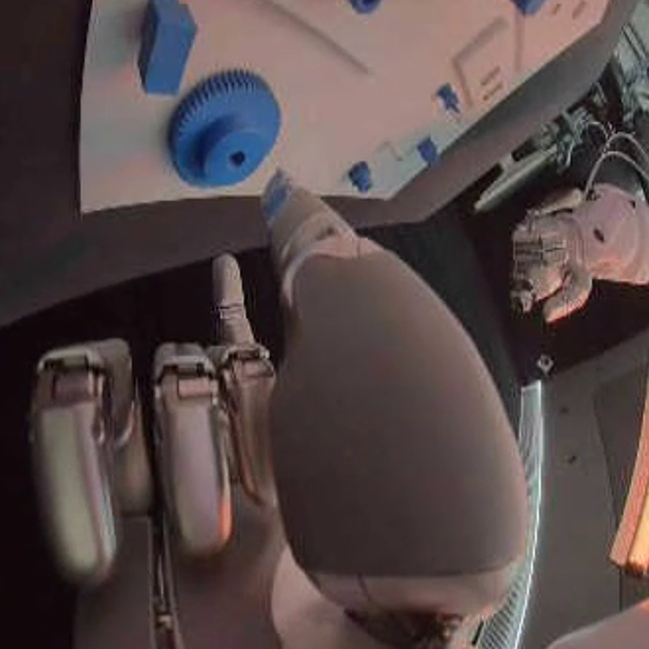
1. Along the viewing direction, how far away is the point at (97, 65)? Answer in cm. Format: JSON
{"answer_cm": 5.4}
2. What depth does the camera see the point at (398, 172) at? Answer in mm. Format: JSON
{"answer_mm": 317}
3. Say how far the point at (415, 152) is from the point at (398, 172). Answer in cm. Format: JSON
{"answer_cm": 3.5}
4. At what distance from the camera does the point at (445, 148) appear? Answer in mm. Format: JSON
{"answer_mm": 322}
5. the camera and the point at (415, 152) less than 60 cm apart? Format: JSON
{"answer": true}
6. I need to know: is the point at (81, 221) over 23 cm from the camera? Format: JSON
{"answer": false}
